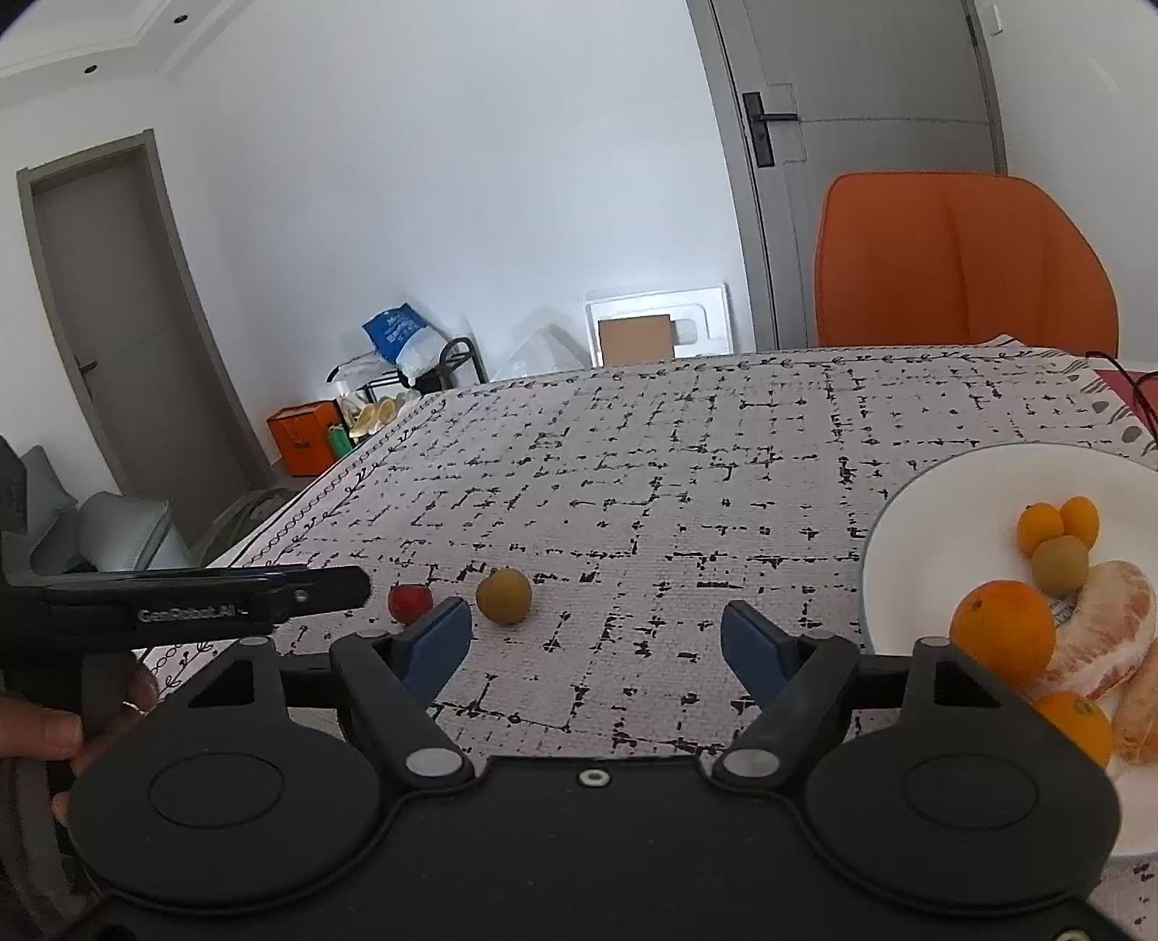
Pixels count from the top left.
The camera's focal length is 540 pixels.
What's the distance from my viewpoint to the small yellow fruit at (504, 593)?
around 24.3 centimeters
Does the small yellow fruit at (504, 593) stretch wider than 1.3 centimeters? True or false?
true
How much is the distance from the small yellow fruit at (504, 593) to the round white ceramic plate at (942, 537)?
around 19.8 centimeters
